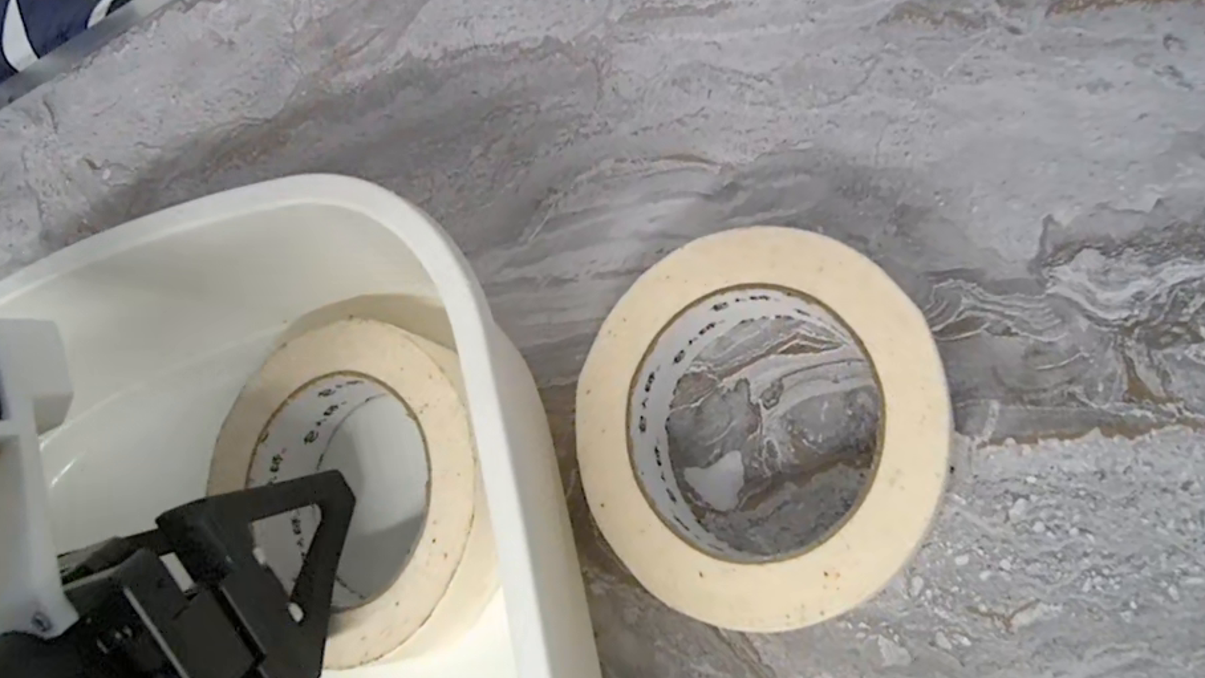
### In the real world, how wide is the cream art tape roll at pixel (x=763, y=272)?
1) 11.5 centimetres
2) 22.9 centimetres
1

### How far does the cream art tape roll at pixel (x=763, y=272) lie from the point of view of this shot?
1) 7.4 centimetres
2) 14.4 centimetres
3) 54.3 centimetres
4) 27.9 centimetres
4

